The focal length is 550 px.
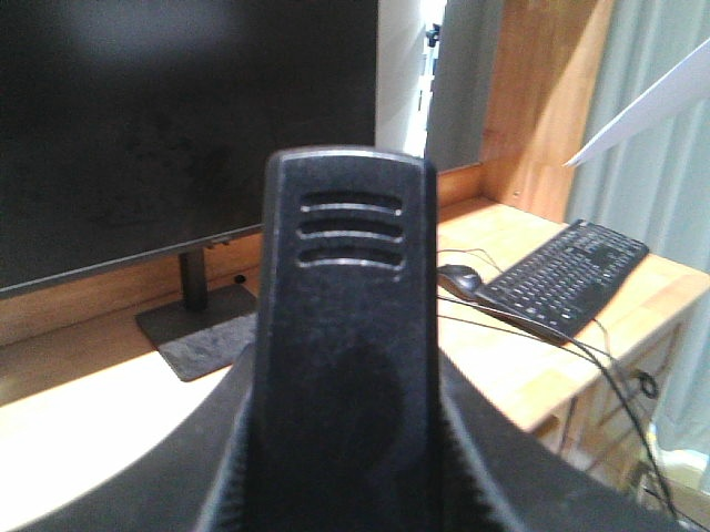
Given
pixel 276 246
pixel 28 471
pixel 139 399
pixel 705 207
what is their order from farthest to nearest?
pixel 705 207 → pixel 139 399 → pixel 28 471 → pixel 276 246

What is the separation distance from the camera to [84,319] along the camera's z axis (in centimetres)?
77.4

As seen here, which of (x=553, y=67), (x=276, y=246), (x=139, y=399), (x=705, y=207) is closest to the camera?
(x=276, y=246)

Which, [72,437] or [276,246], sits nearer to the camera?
[276,246]

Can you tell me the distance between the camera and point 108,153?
1.791ft

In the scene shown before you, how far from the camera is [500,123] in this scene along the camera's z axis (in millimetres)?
1204

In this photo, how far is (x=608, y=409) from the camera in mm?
846

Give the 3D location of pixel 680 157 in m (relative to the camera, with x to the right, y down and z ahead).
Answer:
(0.801, -0.198, 1.305)

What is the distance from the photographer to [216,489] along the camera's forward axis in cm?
7.0

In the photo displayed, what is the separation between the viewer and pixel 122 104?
540 mm

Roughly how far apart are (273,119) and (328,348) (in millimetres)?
588

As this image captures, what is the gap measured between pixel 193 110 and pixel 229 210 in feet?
0.408

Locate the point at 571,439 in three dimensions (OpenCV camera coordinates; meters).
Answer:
(0.335, 0.290, 0.804)

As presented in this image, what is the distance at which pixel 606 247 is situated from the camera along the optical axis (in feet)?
3.199

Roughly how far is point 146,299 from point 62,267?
277 millimetres

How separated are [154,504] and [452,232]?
1.059 m

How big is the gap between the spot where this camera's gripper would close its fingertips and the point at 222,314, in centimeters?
68.0

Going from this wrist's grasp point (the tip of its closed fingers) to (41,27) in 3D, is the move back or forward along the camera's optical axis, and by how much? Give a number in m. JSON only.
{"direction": "forward", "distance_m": 0.357}

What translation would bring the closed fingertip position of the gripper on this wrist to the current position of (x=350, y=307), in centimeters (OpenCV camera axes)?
(0.1, -1.9, -2.9)

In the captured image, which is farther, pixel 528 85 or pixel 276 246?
pixel 528 85

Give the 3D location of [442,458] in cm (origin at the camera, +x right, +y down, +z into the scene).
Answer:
(1.4, 3.2, 8.0)

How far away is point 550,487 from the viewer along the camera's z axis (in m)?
0.070

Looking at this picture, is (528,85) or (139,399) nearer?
(139,399)

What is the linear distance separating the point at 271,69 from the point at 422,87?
1.254 m

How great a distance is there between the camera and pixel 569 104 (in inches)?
41.75

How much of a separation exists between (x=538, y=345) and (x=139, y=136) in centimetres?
55.4

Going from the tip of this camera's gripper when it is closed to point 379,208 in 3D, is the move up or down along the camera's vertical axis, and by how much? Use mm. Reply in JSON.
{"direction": "up", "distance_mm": 36}
